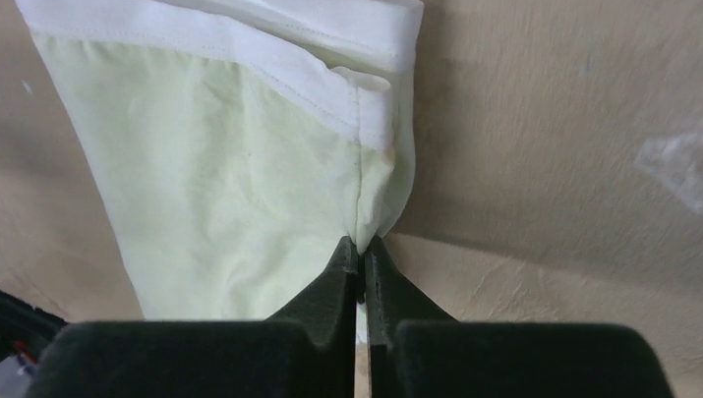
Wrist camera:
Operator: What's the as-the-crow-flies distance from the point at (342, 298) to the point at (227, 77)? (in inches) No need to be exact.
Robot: 4
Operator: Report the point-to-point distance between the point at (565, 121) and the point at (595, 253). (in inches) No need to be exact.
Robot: 2
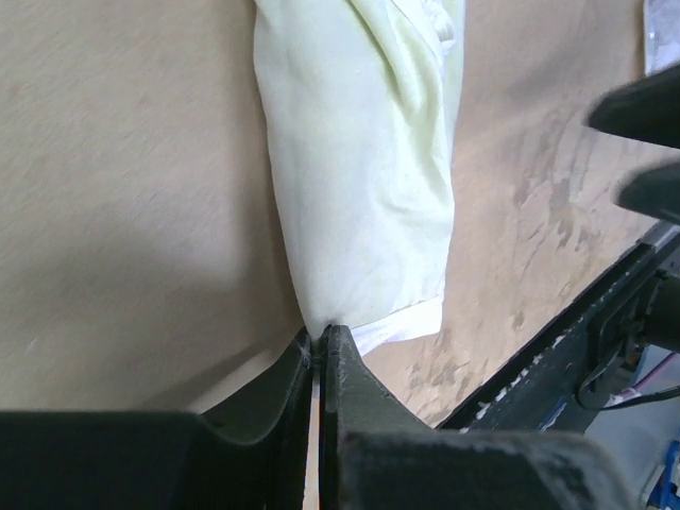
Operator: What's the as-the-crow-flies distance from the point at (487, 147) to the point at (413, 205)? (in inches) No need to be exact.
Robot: 3
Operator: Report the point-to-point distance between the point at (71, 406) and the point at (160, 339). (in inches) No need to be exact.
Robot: 1
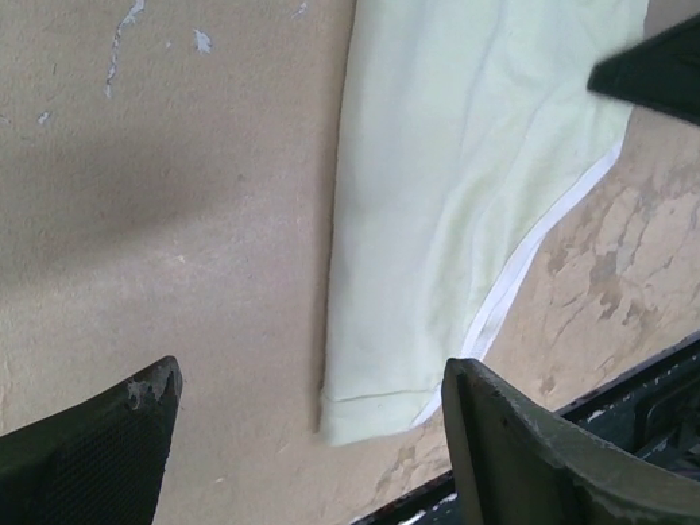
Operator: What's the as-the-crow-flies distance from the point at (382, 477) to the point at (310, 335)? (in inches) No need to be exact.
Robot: 4
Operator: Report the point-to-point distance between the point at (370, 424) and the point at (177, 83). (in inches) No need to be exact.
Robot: 7
